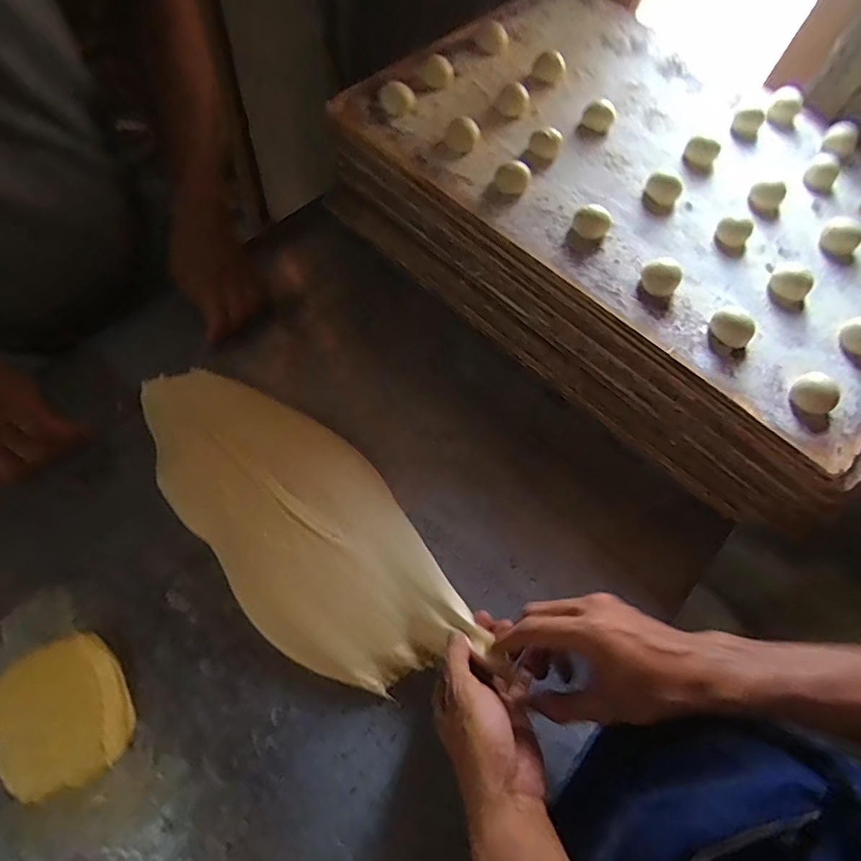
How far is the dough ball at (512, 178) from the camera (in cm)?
49.3
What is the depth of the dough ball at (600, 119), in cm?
55.4
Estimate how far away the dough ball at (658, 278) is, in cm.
45.6
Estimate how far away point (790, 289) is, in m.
0.463
